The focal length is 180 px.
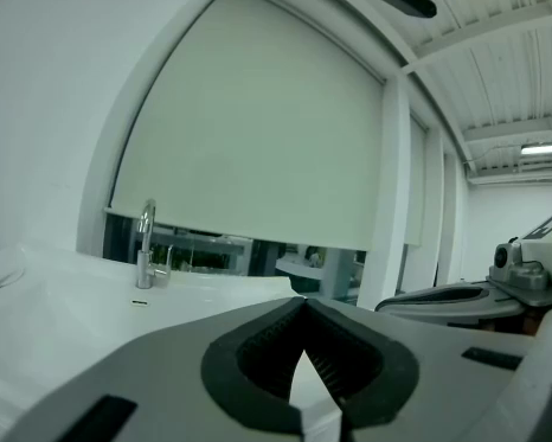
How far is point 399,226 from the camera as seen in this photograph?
1.14 m

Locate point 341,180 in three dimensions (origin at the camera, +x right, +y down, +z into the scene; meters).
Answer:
(0.414, -0.256, 1.064)

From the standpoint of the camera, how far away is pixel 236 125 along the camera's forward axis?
0.77 m

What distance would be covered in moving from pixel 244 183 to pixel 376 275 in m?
1.10

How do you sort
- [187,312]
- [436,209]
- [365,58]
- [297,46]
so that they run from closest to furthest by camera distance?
[187,312] < [297,46] < [365,58] < [436,209]

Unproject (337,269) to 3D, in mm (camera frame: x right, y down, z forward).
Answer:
(537, 442, 1517)

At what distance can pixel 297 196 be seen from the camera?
3.072 feet

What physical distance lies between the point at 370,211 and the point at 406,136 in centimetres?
75.7

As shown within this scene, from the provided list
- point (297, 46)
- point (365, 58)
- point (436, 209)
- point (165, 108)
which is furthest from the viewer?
point (436, 209)

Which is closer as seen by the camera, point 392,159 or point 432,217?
point 392,159

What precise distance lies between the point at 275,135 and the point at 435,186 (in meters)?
2.02

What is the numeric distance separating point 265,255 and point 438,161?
2.29 meters

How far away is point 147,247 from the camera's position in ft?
1.52

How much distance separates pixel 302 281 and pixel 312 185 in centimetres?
105.6

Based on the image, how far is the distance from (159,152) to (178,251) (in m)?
0.76

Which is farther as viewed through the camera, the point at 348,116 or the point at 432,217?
the point at 432,217

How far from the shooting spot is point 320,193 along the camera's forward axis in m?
1.00

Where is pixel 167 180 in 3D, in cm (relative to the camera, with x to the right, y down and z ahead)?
(-44.6, -15.9, 68.2)

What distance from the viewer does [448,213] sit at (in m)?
1.99

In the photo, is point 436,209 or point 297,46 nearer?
point 297,46

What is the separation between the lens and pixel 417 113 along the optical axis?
1503mm

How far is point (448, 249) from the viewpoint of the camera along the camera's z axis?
1.94m

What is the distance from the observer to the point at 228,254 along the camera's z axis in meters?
1.36
